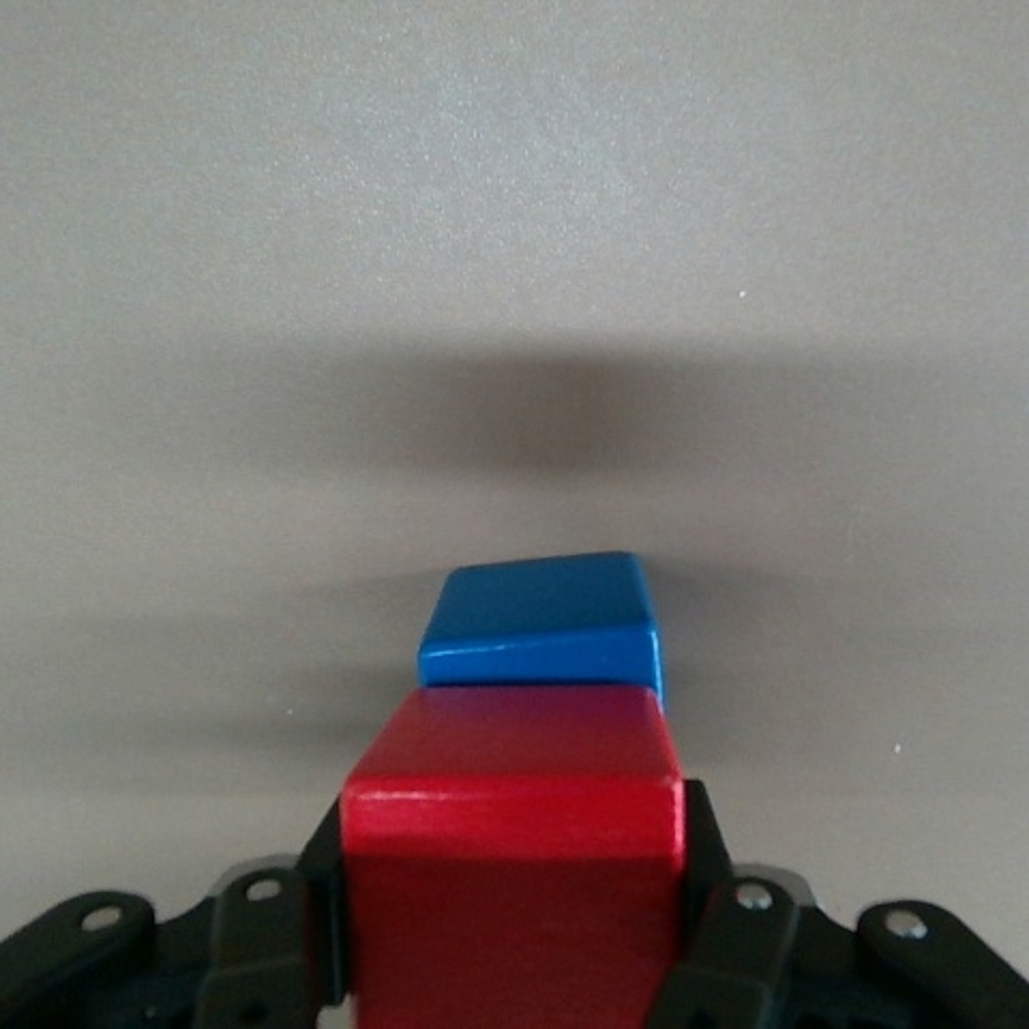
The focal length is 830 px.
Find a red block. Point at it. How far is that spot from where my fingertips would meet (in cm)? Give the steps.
Where the fingertips would meet: at (533, 820), depth ≈ 16.4 cm
Red block: at (513, 813), depth ≈ 12.4 cm
Forward = object depth - fingertip depth = 12.4 - 16.4 = -4.0 cm
Right of the fingertips ≈ 0.0 cm
Down from the fingertips ≈ -1.5 cm
Straight-line distance = sqrt(forward^2 + right^2 + down^2) = sqrt((-4.0)^2 + 0.0^2 + (-1.5)^2) = 4.3 cm
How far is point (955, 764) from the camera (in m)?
0.235
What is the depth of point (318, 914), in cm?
12.1
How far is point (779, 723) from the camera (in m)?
0.229
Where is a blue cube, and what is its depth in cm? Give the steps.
Position in the image: (547, 620)
Edge pixels: (434, 612), (657, 628)
Apparent size = sqrt((657 - 434)^2 + (628 - 612)^2) = 224 px
Real size ≈ 5.0 cm
Distance = focal length * real size / apparent size = 830 * 5.0 / 224 = 18.5 cm
